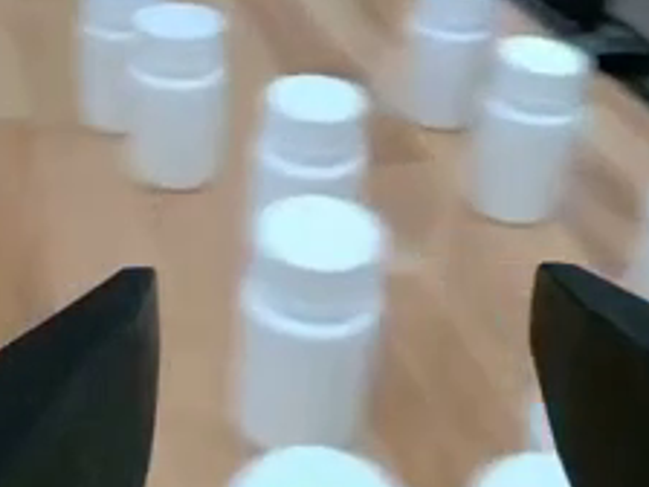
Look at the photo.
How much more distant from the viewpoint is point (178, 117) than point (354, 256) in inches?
around 4.8 inches

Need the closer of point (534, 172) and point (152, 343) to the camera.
point (152, 343)

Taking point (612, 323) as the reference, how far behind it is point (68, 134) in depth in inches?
around 13.0 inches

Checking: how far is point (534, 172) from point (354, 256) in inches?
around 6.2 inches

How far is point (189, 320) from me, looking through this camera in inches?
around 12.9 inches

